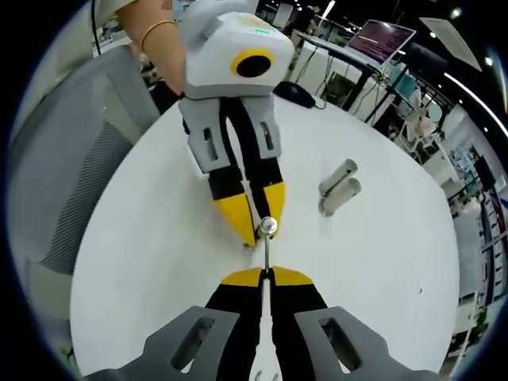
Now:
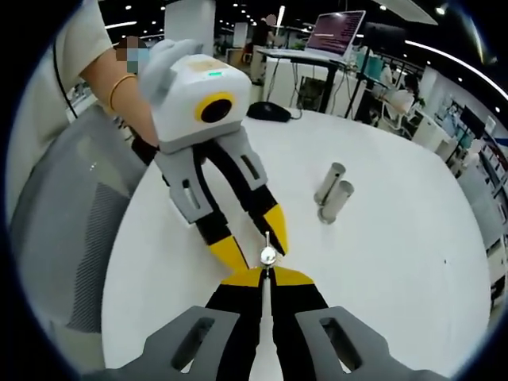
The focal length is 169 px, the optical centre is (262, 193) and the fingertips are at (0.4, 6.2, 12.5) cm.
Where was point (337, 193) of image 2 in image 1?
[344, 188]
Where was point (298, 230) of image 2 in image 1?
[296, 214]
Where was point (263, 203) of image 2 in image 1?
[268, 176]
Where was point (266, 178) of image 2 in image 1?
[279, 152]
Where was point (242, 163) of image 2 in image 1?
[260, 129]
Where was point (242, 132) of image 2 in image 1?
[269, 99]
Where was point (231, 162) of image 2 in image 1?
[249, 125]
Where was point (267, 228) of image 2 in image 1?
[264, 203]
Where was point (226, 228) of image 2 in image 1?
[240, 184]
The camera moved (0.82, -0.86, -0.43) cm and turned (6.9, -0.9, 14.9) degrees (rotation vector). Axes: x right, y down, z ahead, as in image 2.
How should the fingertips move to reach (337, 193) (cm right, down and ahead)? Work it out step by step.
Same point in image 1: (344, 188)
Lens distortion: small
With the camera's turn undone = (344, 188) rotated by (-6.9, 0.9, -14.9) degrees = (346, 187)
Shift in x = 346 − 337 = 9 px, too small to triangulate
Depth ≈ 17.7 cm
Right of the camera ≈ 8.5 cm
Down from the camera ≈ -0.1 cm
From the fingertips = (right, down, depth) − fingertips = (8.5, -0.1, 17.7) − (0.4, 6.2, 12.5) = (8.1, -6.3, 5.2) cm
Between the fingers? no
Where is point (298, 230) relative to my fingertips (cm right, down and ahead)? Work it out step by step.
Same point in image 1: (296, 214)
Lens distortion: small
With the camera's turn undone = (296, 214) rotated by (-6.9, 0.9, -14.9) degrees = (306, 225)
Shift in x = 306 − 298 = 8 px, too small to triangulate
Depth ≈ 20.4 cm
Right of the camera ≈ 4.5 cm
Down from the camera ≈ 4.6 cm
From the fingertips = (right, down, depth) − fingertips = (4.5, 4.6, 20.4) − (0.4, 6.2, 12.5) = (4.1, -1.6, 7.9) cm
Between the fingers? no
